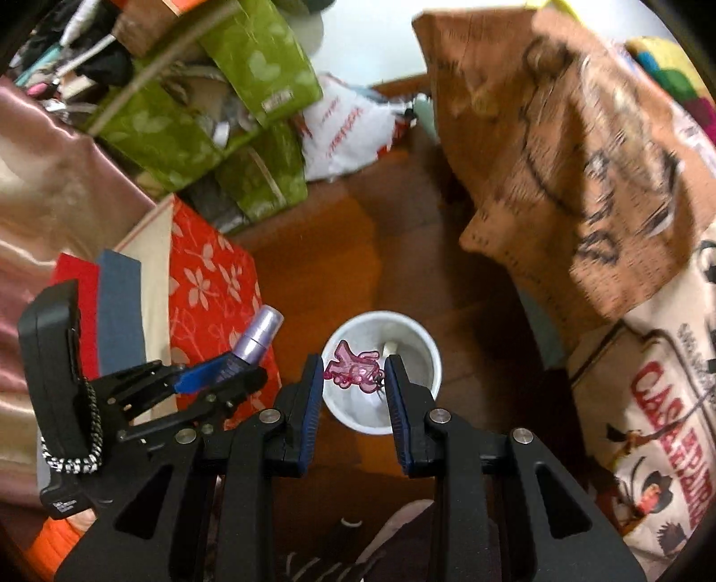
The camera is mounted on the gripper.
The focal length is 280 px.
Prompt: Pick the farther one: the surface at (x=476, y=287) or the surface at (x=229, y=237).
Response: surface at (x=229, y=237)

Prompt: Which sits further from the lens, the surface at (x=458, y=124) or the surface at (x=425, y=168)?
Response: surface at (x=425, y=168)

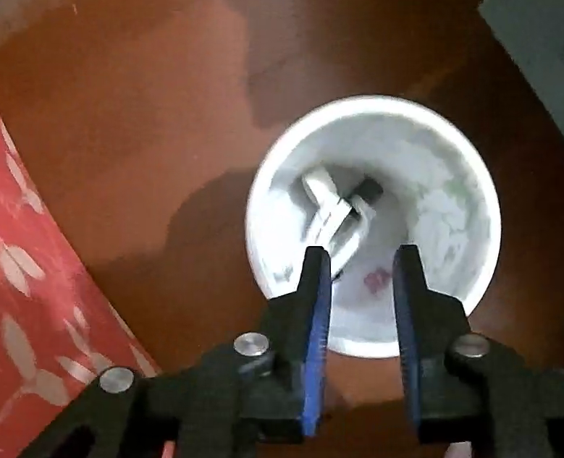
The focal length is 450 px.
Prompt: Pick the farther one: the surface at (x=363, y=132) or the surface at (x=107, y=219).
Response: surface at (x=107, y=219)

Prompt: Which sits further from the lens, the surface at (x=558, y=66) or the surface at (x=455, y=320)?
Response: surface at (x=558, y=66)

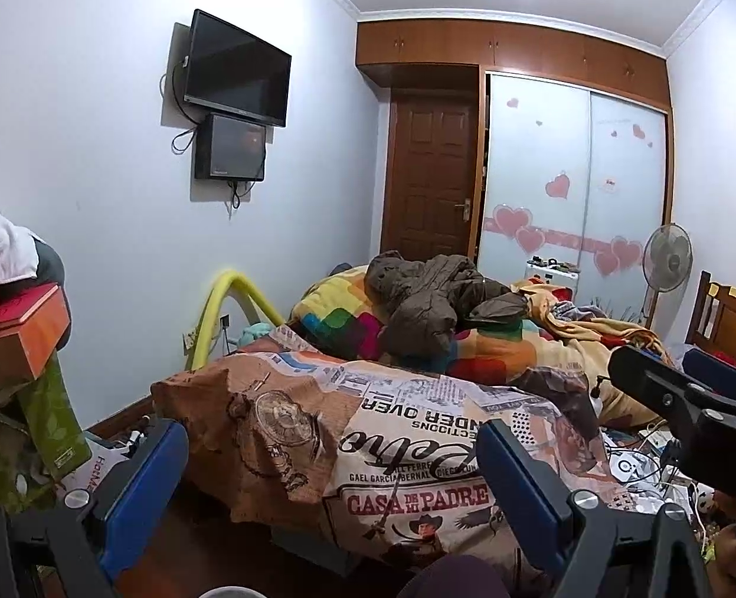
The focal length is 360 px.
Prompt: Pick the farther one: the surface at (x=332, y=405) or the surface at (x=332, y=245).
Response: surface at (x=332, y=245)

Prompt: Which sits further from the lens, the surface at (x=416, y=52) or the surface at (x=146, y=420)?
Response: surface at (x=416, y=52)

